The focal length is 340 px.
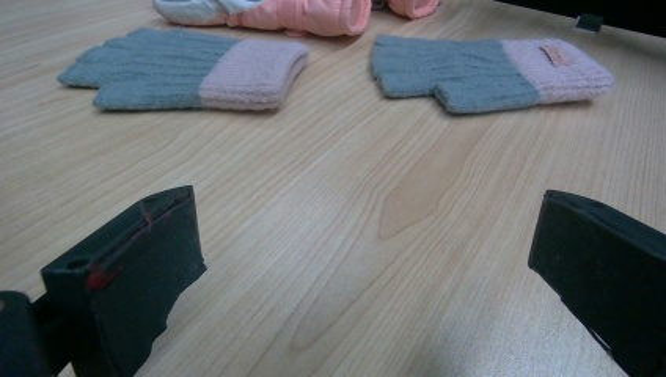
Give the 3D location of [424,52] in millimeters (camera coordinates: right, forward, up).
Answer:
(72, 266, 107)

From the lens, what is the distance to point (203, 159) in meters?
0.183

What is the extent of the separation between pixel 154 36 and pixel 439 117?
8.97 inches

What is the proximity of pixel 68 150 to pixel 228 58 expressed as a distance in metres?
0.111

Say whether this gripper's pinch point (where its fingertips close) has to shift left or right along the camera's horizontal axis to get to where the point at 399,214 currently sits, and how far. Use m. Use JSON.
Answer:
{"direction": "right", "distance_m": 0.022}

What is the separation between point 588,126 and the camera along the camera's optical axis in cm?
21.7

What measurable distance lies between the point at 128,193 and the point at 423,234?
141mm

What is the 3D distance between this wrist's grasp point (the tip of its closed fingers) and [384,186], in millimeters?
63

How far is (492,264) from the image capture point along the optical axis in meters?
0.143

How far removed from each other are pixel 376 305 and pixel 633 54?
344 millimetres

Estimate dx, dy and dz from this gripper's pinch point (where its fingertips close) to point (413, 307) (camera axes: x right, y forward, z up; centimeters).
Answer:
(2.1, 1.5, -3.7)

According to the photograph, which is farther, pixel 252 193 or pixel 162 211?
pixel 252 193

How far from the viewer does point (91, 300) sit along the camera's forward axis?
0.180ft

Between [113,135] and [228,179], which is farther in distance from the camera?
[113,135]

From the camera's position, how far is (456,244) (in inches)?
5.88

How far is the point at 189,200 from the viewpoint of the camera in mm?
83

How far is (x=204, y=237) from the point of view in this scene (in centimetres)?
14.7

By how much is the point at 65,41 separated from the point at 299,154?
24.9 cm

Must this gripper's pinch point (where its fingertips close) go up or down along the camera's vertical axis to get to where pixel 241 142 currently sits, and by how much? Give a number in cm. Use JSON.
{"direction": "up", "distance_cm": 3.4}

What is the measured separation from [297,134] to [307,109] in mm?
27

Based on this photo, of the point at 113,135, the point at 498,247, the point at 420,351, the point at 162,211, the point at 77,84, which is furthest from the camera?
the point at 77,84

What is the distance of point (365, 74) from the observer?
0.255 m

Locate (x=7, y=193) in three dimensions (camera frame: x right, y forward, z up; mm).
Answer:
(-155, 161, -2)

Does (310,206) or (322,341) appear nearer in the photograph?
(322,341)

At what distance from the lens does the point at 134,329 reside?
6.5 cm

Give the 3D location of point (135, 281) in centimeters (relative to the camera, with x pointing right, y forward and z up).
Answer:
(-3.8, 6.5, -1.8)

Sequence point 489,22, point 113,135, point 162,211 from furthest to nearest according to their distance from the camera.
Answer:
1. point 489,22
2. point 113,135
3. point 162,211
